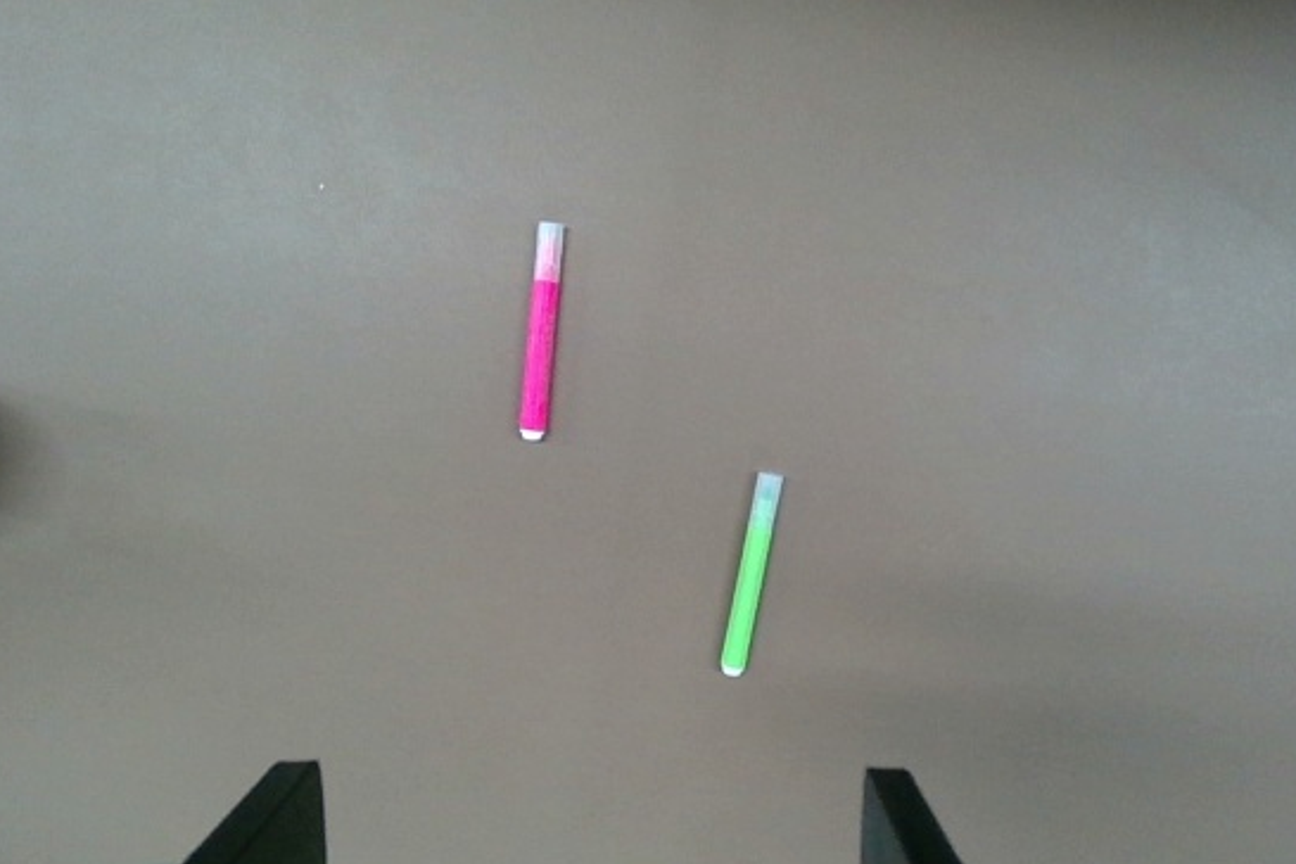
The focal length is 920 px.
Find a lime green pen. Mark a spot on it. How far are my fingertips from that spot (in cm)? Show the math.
Where the fingertips would meet: pixel (603, 791), depth: about 16.4 cm
Lime green pen: pixel (770, 483), depth: about 57.9 cm
Forward = object depth - fingertip depth = 57.9 - 16.4 = 41.5 cm
Right of the fingertips: about 7.8 cm
Down from the fingertips: about -4.3 cm
Straight-line distance = sqrt(forward^2 + right^2 + down^2) = sqrt(41.5^2 + 7.8^2 + (-4.3)^2) = 42.4 cm
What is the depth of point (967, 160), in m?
0.56
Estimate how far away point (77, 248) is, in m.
0.57
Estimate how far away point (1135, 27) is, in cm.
54.4
